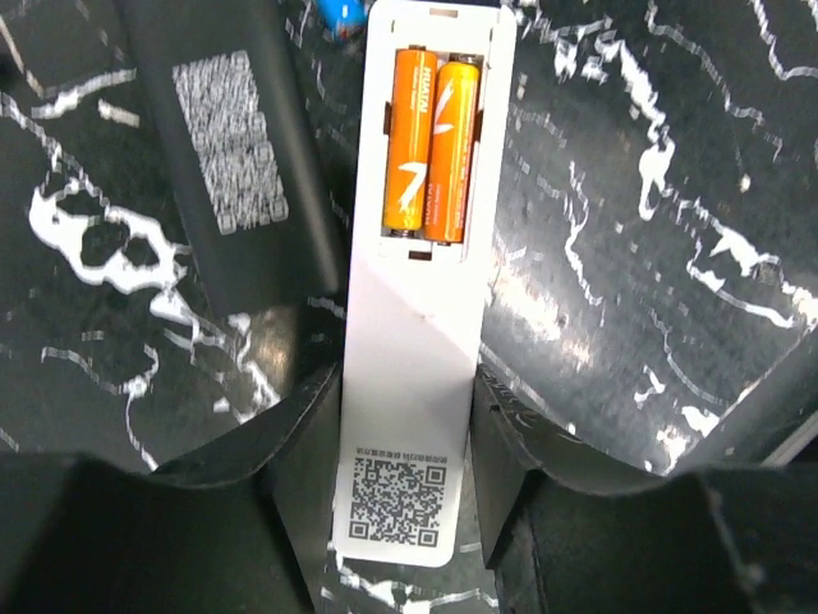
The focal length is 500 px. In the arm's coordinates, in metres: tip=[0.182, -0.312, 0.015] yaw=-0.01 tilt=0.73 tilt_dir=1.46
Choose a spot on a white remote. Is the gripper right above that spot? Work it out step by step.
White remote: pixel (416, 320)
Spot straight below the gripper: (404, 376)
Error right in the picture ~ 0.001 m
Error up in the picture ~ 0.020 m
Picture right, in the arm's axes = (cos(yaw), sin(yaw)) = (cos(-0.01), sin(-0.01)) = (1.000, -0.010)
Picture up, in the arm's axes = (-sin(yaw), cos(yaw)) = (0.010, 1.000)
Move = error right * picture right + error up * picture up = 0.001 * (1.000, -0.010) + 0.020 * (0.010, 1.000) = (0.001, 0.020) m
New position = tip + move = (0.182, -0.312) + (0.001, 0.020) = (0.183, -0.292) m
Distance to move = sqrt(0.001**2 + 0.020**2) = 0.02002 m
Lined up (within 0.02 m)? 0.02002 >= 0.02, so no
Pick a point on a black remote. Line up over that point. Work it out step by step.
Black remote: pixel (237, 154)
Spot straight below the gripper: (404, 376)
Error right in the picture ~ -0.044 m
Error up in the picture ~ 0.062 m
Picture right, in the arm's axes = (cos(yaw), sin(yaw)) = (cos(-0.01), sin(-0.01)) = (1.000, -0.010)
Picture up, in the arm's axes = (-sin(yaw), cos(yaw)) = (0.010, 1.000)
Move = error right * picture right + error up * picture up = -0.044 * (1.000, -0.010) + 0.062 * (0.010, 1.000) = (-0.043, 0.062) m
New position = tip + move = (0.182, -0.312) + (-0.043, 0.062) = (0.139, -0.250) m
Distance to move = sqrt((-0.043)**2 + 0.062**2) = 0.075 m
Lined up before the move (within 0.02 m)? 0.075 >= 0.02, so no
